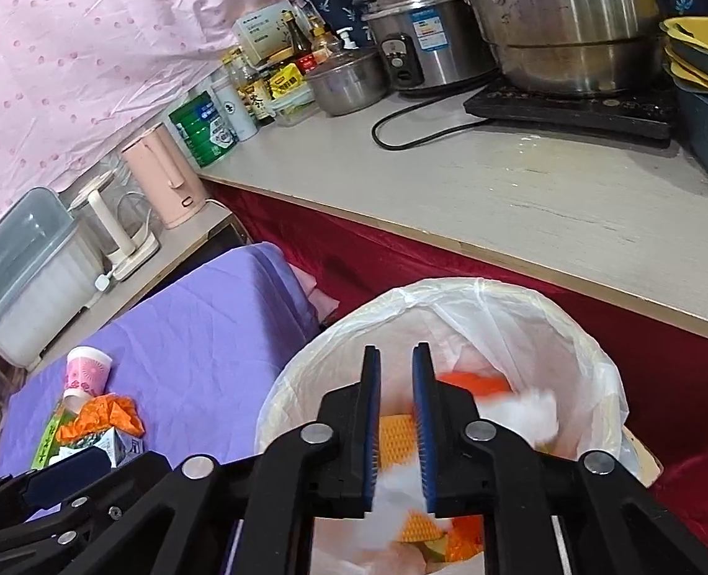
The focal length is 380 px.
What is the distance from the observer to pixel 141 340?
0.504 m

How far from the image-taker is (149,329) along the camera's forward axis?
517 mm

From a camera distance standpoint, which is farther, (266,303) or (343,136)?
(343,136)

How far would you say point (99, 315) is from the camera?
2.358ft

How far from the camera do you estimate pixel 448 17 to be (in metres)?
0.519

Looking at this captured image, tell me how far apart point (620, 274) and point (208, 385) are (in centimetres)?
39.9

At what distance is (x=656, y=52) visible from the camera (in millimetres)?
274

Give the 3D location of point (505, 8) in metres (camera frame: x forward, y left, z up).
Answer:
(0.314, -0.158, 0.304)

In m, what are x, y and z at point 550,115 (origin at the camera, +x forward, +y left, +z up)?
(0.372, -0.225, 0.200)

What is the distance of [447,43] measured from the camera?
0.550m

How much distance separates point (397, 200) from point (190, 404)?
1.048 ft

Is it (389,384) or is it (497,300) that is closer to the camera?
(497,300)

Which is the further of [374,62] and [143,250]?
[143,250]

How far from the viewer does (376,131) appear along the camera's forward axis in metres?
0.610

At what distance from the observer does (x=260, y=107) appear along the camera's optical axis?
0.986 metres

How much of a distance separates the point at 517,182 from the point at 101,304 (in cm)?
86.4

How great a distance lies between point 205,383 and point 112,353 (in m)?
0.252

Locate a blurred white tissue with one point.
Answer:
(529, 405)
